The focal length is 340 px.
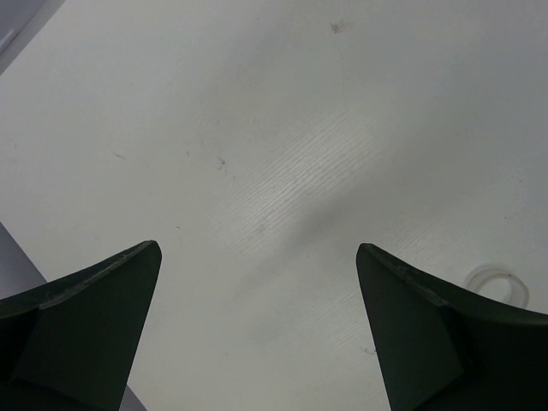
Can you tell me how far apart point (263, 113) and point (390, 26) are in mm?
160

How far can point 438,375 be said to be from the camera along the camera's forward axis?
0.259 feet

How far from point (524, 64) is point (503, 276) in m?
0.213

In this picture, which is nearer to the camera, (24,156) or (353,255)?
(353,255)

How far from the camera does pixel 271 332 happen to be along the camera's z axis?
0.394 meters

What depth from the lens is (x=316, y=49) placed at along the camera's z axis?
0.360m

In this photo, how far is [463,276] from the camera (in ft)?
1.153

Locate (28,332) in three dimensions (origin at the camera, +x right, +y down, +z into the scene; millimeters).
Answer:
(-51, 26, 70)

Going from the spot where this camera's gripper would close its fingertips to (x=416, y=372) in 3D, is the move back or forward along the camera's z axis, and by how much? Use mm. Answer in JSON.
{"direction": "back", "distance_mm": 59}

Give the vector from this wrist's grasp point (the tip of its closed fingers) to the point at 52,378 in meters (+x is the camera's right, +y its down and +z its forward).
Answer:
(-0.046, 0.023, -0.072)

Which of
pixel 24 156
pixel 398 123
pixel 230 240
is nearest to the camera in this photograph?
pixel 398 123

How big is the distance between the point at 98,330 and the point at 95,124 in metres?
0.384

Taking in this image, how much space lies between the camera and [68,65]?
41.3 centimetres

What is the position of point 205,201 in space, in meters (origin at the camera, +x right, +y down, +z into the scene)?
(-0.077, -0.011, 0.396)

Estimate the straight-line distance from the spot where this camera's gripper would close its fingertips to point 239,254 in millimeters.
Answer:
248

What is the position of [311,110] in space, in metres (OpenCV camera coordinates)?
(0.045, -0.110, 0.366)

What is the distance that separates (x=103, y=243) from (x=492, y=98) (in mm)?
473

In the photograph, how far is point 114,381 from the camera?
10.8 centimetres

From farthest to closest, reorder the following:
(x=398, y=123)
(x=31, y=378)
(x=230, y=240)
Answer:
(x=230, y=240) → (x=398, y=123) → (x=31, y=378)

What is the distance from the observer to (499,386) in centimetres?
6.2

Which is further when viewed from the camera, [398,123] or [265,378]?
[265,378]

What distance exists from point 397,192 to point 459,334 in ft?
1.003

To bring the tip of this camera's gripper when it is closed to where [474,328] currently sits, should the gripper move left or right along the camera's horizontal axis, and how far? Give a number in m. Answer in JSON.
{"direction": "right", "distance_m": 0.045}

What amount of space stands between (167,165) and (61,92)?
0.171 metres

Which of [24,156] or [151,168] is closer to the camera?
[151,168]

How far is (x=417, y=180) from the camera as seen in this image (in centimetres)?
35.2

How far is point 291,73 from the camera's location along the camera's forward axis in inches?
14.44
